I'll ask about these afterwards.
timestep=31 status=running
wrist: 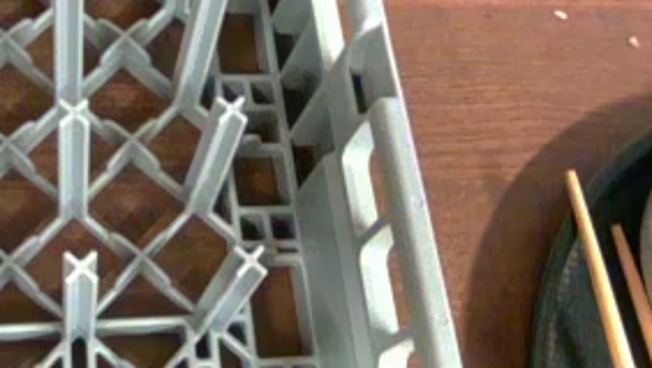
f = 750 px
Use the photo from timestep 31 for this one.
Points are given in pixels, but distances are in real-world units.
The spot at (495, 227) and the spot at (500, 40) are 11.2 cm apart.
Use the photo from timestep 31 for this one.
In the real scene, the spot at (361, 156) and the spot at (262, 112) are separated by 8.2 cm, point to point.
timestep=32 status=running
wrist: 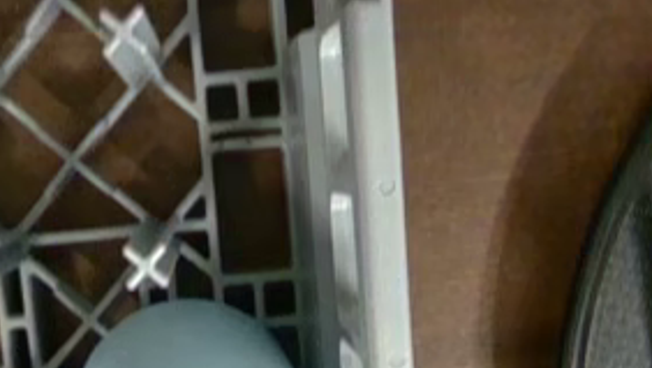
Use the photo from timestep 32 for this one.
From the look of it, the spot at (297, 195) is 24.6 cm from the camera.
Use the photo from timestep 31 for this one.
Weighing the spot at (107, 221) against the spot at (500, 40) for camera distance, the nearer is the spot at (107, 221).
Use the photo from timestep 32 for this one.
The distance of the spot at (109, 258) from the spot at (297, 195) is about 6.8 cm.
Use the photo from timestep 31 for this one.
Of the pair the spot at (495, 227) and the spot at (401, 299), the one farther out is the spot at (495, 227).
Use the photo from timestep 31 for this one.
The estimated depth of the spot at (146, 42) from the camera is 35.8 cm.
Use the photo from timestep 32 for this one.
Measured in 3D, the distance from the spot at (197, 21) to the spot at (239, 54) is 1.8 cm.
